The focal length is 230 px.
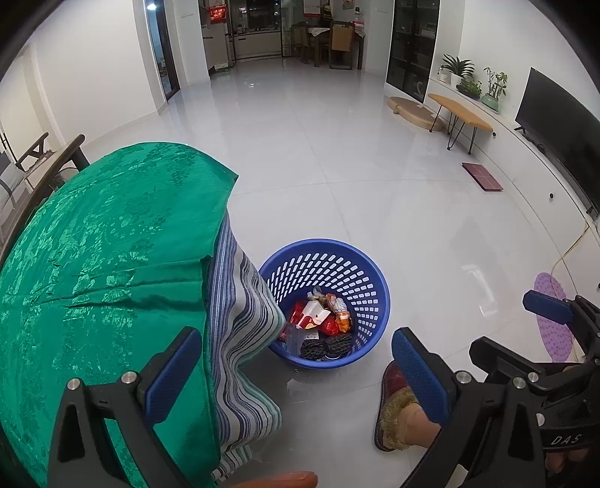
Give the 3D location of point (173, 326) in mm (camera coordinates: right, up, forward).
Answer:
(-89, -48, 147)

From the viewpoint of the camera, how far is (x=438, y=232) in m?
0.776

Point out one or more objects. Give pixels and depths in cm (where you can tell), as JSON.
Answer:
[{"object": "purple mat", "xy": [555, 338]}, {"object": "bench", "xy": [459, 116], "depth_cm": 98.3}, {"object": "blue plastic basket", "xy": [369, 278], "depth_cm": 40.3}, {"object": "striped cloth", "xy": [240, 308], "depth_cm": 16.3}, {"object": "green cloth", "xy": [105, 240]}, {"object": "TV", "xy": [559, 124]}]

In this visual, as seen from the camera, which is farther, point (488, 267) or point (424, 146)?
point (424, 146)

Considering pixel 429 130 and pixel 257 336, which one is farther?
pixel 429 130

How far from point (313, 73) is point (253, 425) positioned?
3.443 metres

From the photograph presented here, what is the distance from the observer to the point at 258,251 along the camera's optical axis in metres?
0.736

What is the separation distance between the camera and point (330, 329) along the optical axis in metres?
0.488

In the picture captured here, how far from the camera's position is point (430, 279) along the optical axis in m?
0.662

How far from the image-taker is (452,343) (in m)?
0.540

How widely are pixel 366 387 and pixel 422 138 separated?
1.566 meters

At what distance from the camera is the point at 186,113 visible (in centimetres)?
161.4

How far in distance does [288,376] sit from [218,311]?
43.9cm

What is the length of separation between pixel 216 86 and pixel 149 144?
272.3cm

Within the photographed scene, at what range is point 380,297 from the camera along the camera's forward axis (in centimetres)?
37.3

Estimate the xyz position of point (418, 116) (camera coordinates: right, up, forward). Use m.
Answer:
(0.983, 1.151, 1.386)

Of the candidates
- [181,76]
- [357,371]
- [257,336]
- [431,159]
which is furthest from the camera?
[181,76]

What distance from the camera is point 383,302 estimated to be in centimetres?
36.0
